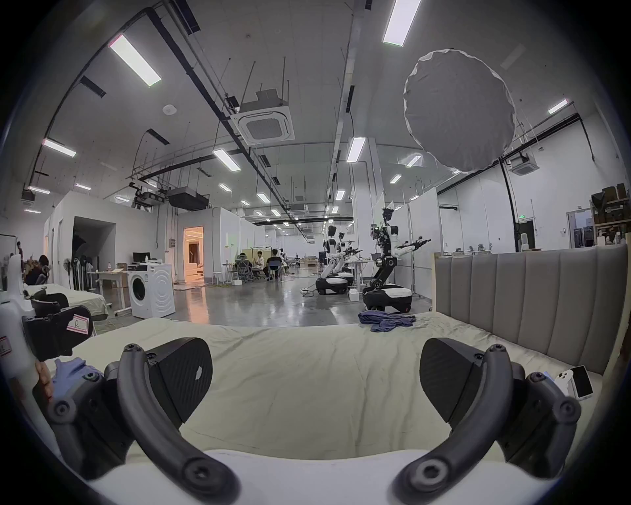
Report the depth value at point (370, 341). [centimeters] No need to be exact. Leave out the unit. 77
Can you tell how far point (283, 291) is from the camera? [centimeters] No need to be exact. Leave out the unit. 502
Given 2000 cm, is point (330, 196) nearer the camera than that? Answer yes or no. Yes.
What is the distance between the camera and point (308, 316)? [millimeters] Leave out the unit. 2790
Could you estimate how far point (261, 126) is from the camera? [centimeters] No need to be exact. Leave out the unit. 293
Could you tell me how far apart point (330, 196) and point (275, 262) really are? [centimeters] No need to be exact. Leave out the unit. 395
